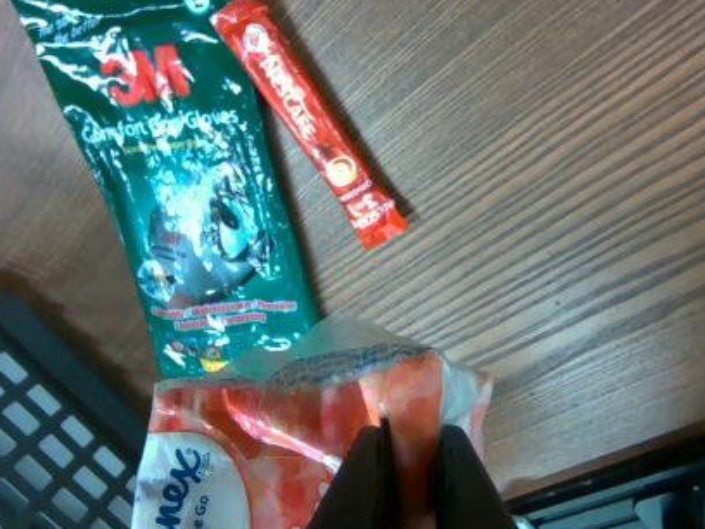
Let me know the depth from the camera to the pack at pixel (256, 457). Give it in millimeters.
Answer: 122
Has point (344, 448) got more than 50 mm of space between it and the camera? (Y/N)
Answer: Y
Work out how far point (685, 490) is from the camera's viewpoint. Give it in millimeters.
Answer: 324
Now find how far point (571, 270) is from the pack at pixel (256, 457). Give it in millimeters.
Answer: 239
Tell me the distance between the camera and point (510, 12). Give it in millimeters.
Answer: 258
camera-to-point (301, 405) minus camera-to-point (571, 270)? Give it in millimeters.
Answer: -190
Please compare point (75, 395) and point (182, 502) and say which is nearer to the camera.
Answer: point (182, 502)
